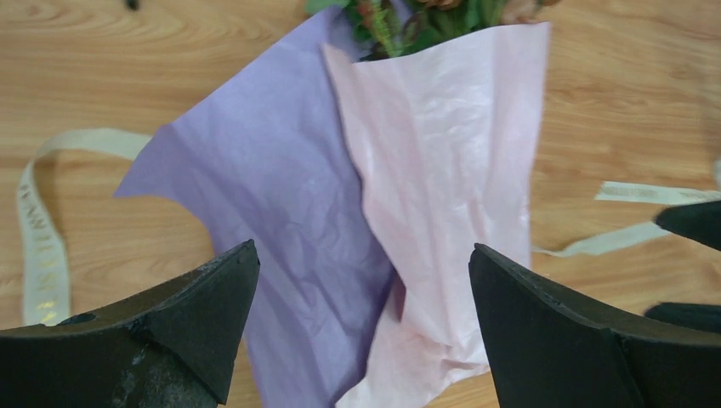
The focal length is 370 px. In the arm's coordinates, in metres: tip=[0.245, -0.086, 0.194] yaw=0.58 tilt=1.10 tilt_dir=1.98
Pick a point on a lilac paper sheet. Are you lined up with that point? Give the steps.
Lilac paper sheet: pixel (246, 161)
Where the gripper would land, going straight down: (302, 260)
Offset right in the picture ≈ -0.046 m
Offset up in the picture ≈ 0.070 m
Picture right, in the arm's axes = (cos(yaw), sin(yaw)) = (cos(0.58), sin(0.58)) = (0.836, 0.548)
Picture up, in the arm's axes = (-sin(yaw), cos(yaw)) = (-0.548, 0.836)
Move = offset right * picture right + offset up * picture up = -0.046 * (0.836, 0.548) + 0.070 * (-0.548, 0.836) = (-0.077, 0.033) m
Target = tip + move = (0.245, -0.086) + (-0.077, 0.033) = (0.168, -0.053) m
Distance to move = sqrt((-0.077)^2 + 0.033^2) = 0.084 m
Lined up (within 0.02 m)? 0.084 >= 0.02, so no
